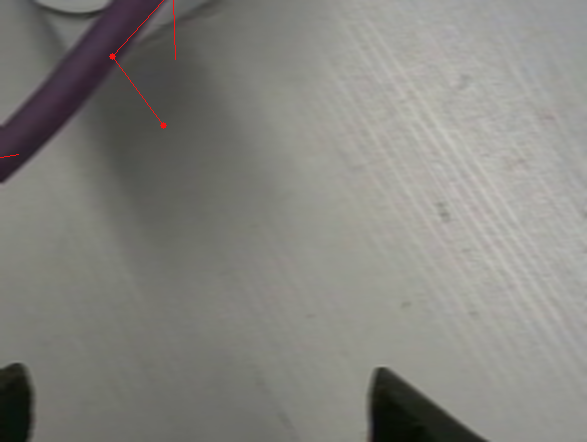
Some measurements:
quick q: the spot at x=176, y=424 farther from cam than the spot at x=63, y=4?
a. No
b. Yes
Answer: b
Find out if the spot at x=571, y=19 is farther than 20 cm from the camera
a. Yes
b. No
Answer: a
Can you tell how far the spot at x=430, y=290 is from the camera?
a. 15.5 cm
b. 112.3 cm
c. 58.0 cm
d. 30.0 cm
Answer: d
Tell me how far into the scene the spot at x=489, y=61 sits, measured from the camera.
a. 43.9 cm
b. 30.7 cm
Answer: b
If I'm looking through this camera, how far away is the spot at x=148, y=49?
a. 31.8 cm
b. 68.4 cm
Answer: a
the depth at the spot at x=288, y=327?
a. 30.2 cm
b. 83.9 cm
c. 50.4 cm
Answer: a
